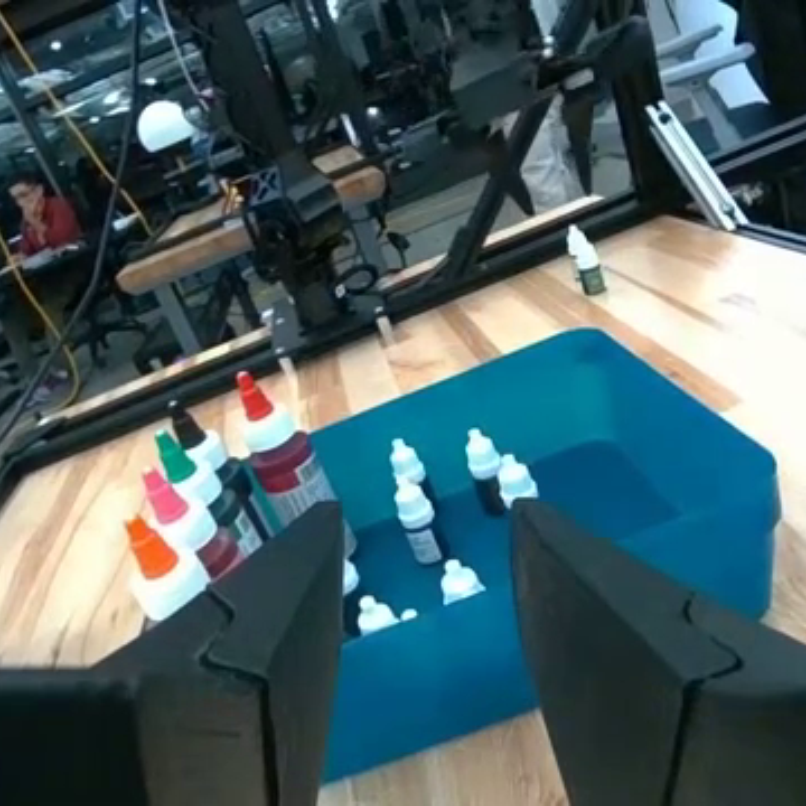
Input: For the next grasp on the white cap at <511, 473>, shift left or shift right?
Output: right
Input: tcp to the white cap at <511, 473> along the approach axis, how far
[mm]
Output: 254 mm
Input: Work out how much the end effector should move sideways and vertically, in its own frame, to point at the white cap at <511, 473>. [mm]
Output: right: 66 mm, down: 107 mm
